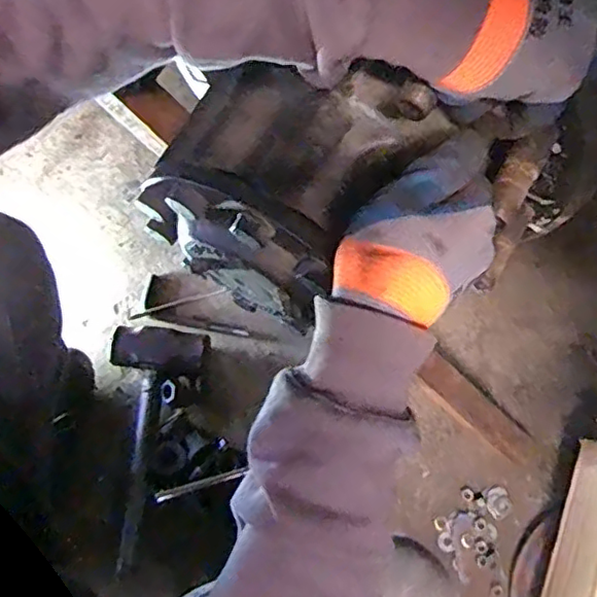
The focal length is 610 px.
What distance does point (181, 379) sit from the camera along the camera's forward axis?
943 mm

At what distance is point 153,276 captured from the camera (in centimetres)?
104.0

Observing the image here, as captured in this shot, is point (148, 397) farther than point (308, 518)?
Yes

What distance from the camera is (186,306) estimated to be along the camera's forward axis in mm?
1005

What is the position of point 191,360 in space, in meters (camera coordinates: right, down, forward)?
(-0.164, 0.096, 0.946)

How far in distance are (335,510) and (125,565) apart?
25.54 inches

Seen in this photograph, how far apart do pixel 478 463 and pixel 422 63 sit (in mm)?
793

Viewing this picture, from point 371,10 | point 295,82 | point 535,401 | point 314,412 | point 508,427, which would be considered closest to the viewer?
point 371,10

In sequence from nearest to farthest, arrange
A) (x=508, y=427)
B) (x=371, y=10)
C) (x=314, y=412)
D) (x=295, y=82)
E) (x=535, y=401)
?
1. (x=371, y=10)
2. (x=314, y=412)
3. (x=295, y=82)
4. (x=508, y=427)
5. (x=535, y=401)

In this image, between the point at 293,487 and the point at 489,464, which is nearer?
the point at 293,487

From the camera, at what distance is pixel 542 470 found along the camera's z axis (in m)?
0.939

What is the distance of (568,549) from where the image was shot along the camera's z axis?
85.4 centimetres

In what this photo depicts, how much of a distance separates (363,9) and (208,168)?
0.192m

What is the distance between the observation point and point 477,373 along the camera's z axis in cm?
100.6

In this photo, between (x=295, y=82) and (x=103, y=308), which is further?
(x=103, y=308)

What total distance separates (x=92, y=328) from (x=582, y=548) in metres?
0.795

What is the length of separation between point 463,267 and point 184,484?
0.681 m

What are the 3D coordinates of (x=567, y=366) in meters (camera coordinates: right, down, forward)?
(0.448, 0.114, 1.023)

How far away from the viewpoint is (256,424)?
372mm

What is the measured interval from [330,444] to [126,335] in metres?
0.669

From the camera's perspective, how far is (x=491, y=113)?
383 millimetres

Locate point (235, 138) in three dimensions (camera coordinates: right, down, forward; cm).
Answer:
(-4.4, -11.1, 42.8)

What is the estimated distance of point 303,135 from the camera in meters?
0.410
